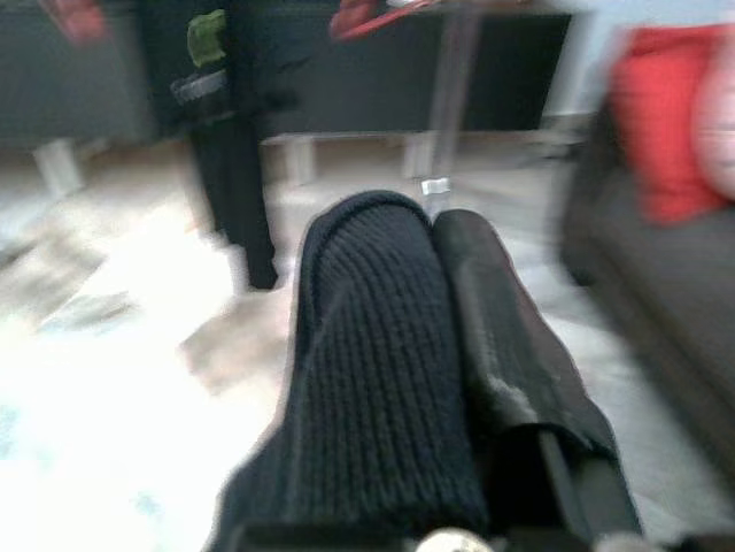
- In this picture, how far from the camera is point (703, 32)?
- Roughly 81.1 cm from the viewpoint.
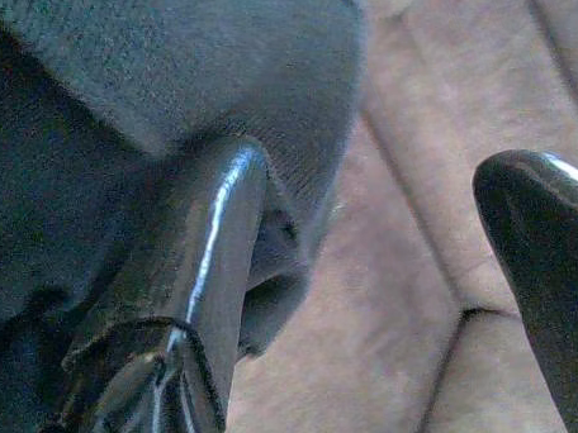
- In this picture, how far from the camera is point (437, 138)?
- Roughly 81.0 cm from the viewpoint.
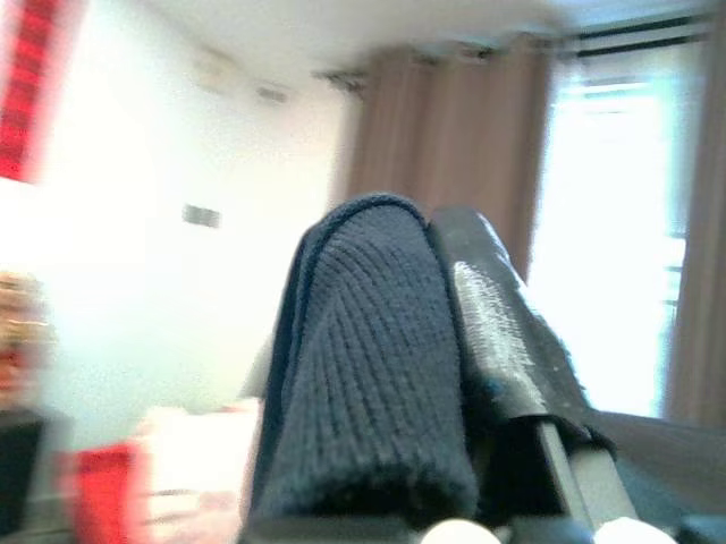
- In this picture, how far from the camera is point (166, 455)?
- Roughly 86.7 cm from the viewpoint.
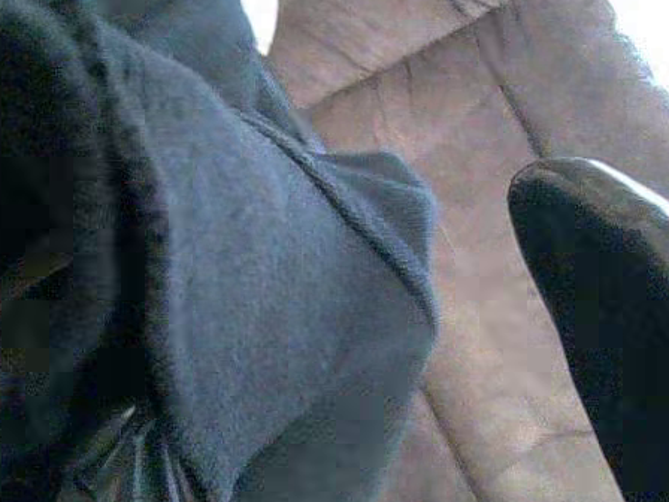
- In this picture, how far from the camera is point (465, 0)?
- Roughly 86.3 cm from the viewpoint.
